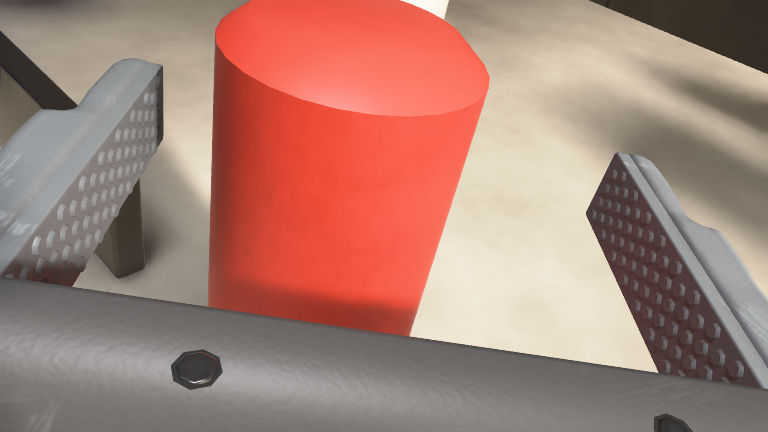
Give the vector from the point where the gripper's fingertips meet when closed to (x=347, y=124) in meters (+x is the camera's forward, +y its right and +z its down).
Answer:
(-0.056, -0.008, 0.003)

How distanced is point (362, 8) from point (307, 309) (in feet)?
0.20

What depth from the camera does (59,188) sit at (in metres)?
0.10

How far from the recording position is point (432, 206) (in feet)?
0.38

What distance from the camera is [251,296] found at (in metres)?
0.12

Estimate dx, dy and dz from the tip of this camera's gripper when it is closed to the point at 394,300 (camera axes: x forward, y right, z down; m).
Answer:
(-0.025, 0.000, 0.036)

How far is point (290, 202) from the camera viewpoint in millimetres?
106

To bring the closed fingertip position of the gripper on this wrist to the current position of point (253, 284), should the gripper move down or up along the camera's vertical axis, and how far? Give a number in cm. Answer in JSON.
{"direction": "down", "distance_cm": 3.2}

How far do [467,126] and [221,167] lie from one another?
4.6cm

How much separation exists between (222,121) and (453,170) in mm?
43

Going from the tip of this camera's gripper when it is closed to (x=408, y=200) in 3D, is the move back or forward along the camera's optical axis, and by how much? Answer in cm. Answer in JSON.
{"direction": "back", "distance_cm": 4.3}

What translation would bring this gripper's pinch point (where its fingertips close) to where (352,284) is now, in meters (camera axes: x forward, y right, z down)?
(-0.035, -0.008, 0.031)

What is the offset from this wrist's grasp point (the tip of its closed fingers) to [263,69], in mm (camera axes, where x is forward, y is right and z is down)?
(-55, -21, -6)

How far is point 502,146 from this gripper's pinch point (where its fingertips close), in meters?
0.24

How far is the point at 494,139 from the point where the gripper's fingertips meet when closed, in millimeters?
243

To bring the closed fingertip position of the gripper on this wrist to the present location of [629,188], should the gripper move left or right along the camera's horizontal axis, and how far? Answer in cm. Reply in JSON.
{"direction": "right", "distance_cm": 5.6}

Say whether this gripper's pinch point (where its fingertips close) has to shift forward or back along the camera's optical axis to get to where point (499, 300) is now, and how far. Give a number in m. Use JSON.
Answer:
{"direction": "forward", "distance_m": 0.111}

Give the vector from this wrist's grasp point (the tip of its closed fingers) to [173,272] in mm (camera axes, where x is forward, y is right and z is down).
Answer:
(87, -85, 40)

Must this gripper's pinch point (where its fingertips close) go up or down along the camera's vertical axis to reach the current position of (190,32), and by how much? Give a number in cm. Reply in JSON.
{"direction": "up", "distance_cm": 11.1}

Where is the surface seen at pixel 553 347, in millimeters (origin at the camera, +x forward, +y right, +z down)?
(246, 69, 53)
